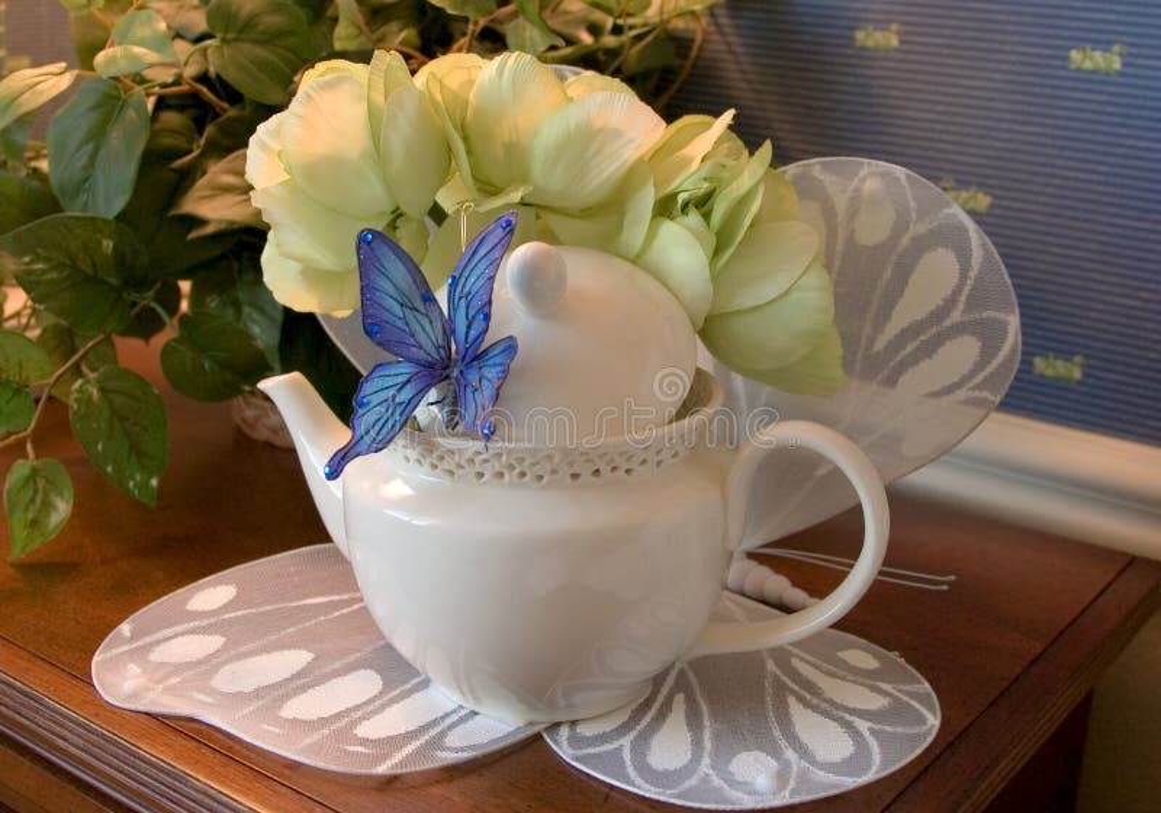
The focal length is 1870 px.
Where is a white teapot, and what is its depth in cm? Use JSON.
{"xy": [565, 505], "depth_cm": 67.8}
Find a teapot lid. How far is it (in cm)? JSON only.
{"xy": [587, 347], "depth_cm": 67.5}
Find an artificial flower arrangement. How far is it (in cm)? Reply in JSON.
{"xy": [547, 195], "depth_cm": 71.0}
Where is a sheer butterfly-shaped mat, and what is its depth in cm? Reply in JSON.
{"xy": [884, 327], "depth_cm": 83.7}
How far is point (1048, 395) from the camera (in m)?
0.976
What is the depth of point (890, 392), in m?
0.840
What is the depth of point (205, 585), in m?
0.843
